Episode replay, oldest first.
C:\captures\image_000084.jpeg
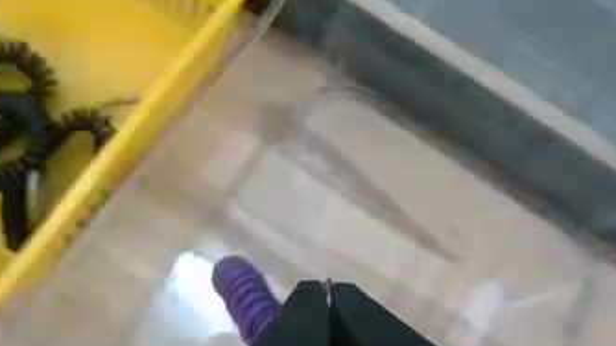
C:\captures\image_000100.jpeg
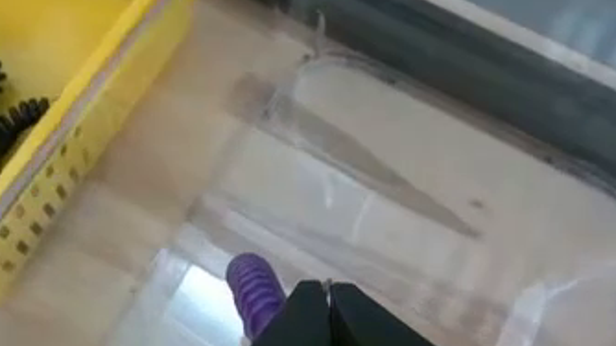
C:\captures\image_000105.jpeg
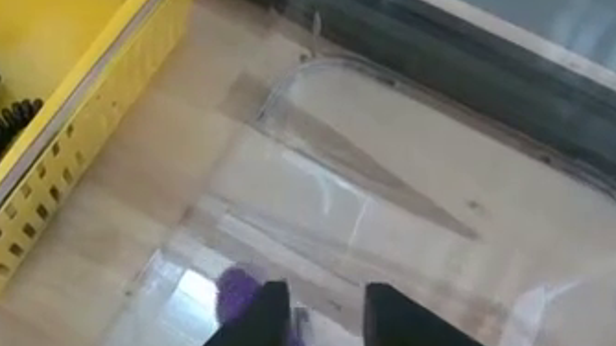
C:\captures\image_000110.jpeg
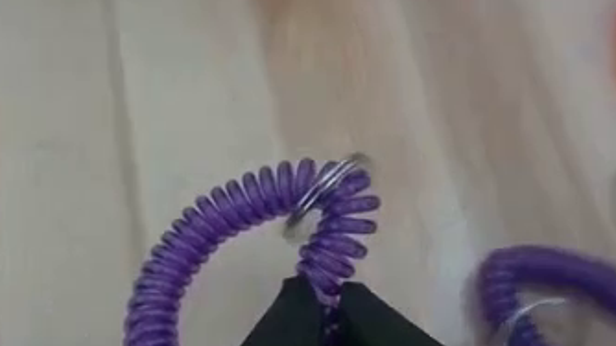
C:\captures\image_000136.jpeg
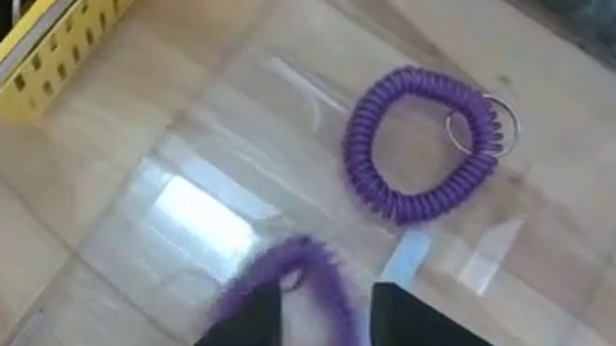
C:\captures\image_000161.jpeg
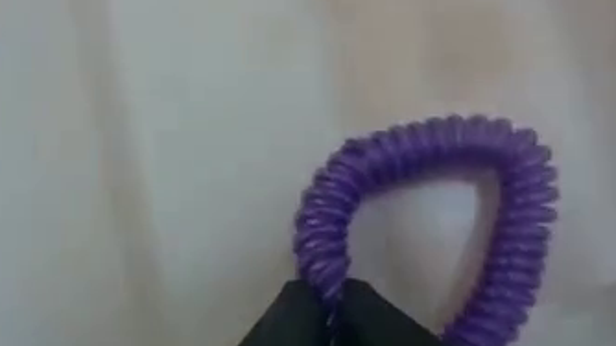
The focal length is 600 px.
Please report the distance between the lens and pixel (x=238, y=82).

~12.2 centimeters

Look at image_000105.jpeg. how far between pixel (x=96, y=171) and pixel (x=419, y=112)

~11.7 centimeters

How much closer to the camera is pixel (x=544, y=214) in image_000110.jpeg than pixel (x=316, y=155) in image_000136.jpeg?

3.5 centimeters

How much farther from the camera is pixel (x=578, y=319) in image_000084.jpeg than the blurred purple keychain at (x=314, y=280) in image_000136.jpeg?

5.7 centimeters

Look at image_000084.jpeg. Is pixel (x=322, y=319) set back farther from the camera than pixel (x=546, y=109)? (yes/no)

No

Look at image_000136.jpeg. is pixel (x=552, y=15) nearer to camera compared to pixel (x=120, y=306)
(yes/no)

No

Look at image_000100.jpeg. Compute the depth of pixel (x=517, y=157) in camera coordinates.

~22.0 centimeters

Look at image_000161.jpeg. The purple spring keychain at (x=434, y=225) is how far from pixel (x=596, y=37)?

~4.9 centimeters

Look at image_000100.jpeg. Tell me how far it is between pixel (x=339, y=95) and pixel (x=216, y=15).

~5.8 centimeters

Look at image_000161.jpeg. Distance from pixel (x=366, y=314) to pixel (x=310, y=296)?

~1.2 centimeters

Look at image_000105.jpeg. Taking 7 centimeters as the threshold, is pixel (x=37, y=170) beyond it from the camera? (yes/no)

Yes

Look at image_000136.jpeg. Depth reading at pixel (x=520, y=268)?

~19.8 centimeters

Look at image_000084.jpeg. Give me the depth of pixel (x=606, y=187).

~25.4 centimeters

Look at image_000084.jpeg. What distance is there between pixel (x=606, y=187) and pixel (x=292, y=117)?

~13.2 centimeters

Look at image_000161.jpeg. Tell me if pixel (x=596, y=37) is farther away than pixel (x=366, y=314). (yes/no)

Yes

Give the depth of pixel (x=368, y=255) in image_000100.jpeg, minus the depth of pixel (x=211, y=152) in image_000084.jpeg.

-4.2 centimeters

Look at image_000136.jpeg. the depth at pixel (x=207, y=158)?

~19.5 centimeters

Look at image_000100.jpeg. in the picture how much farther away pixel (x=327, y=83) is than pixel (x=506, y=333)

~3.2 centimeters

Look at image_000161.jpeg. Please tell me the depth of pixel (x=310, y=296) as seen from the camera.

~9.8 centimeters

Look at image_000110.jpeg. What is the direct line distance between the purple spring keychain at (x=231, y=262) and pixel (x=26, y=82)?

~8.7 centimeters

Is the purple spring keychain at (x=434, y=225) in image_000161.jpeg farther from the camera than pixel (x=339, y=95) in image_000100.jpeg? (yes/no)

No

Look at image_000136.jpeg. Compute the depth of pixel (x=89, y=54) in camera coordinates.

~19.9 centimeters

